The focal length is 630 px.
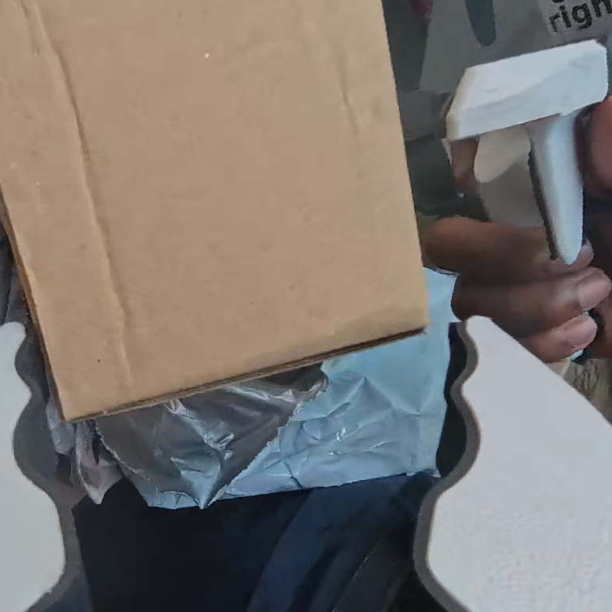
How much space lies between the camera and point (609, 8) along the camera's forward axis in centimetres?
26.8

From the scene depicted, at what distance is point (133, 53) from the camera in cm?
11.0

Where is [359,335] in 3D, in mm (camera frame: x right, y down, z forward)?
(10, 6, 125)

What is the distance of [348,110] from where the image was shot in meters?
0.122

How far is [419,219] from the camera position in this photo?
0.284 metres

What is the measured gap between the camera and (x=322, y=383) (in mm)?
280

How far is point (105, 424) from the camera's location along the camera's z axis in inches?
9.33

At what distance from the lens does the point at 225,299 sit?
0.117 m

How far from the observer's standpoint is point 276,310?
4.71 inches

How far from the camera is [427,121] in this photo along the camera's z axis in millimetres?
261
